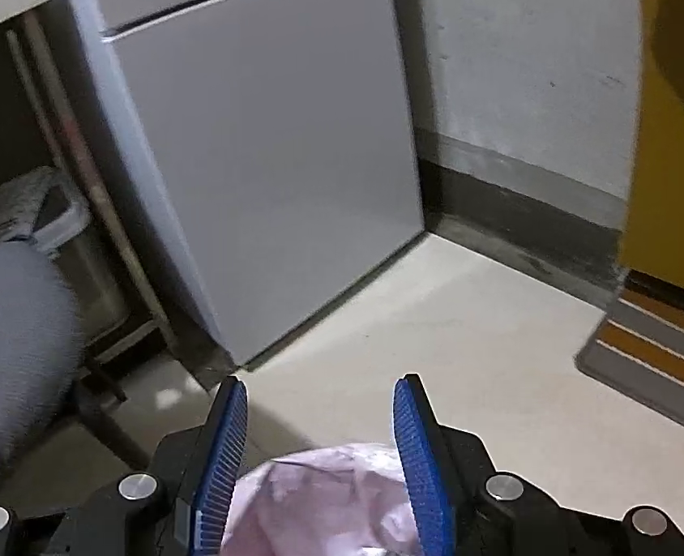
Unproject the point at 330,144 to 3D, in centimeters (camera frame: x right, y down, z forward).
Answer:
(-1.9, -22.4, 82.3)

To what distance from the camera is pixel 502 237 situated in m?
1.044

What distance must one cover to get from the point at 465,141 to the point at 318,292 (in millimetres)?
433

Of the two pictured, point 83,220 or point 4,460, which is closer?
point 4,460

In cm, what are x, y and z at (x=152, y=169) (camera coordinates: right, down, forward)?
(-25.6, -14.7, 63.5)

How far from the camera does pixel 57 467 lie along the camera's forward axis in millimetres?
785

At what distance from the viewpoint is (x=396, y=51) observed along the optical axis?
2.765 feet

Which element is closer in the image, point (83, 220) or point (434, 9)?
point (83, 220)

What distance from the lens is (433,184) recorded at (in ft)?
3.653

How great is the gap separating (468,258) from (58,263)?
80.2 centimetres

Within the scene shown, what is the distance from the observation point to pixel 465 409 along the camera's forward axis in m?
0.758

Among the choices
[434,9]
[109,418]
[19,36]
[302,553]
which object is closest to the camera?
[109,418]

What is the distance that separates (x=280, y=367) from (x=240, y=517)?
508 millimetres

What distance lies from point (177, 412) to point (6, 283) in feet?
1.739

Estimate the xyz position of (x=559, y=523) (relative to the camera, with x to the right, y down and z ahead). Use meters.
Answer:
(0.034, 0.038, 0.066)

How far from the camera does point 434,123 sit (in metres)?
1.019

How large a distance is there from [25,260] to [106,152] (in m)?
0.452

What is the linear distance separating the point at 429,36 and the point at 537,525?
980 mm

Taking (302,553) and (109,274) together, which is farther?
(109,274)

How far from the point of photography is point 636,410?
0.679 m

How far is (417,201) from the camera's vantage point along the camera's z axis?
105.3 centimetres

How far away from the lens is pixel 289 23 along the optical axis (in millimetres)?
672

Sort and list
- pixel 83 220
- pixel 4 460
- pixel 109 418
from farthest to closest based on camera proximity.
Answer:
pixel 83 220, pixel 109 418, pixel 4 460
